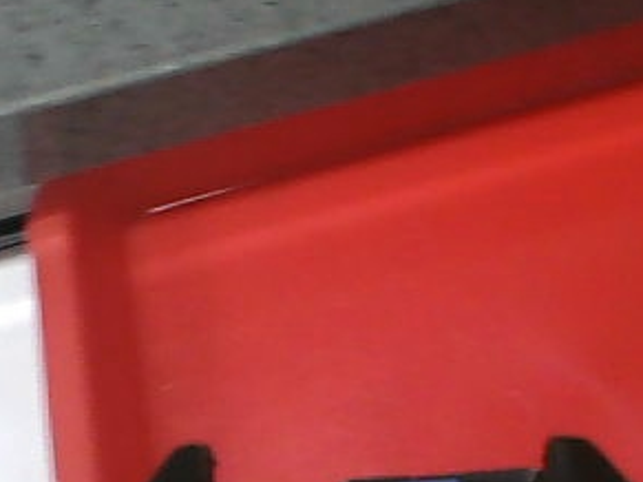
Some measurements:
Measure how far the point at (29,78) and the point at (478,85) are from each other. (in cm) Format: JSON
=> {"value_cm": 14.3}
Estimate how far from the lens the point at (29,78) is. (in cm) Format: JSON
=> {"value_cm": 31.3}
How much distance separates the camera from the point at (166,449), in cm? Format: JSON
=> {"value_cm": 35.9}
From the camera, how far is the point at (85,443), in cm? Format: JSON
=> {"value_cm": 33.4}
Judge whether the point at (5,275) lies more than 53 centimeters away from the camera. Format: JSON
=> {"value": false}
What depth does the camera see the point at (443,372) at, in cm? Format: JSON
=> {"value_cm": 35.7}
